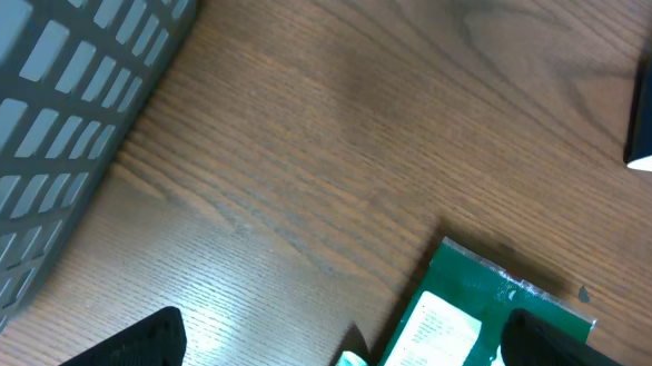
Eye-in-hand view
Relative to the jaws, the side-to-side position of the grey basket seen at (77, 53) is 12.2 cm to the left.
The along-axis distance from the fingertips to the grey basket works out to 10.9 cm.
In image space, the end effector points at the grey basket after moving up.
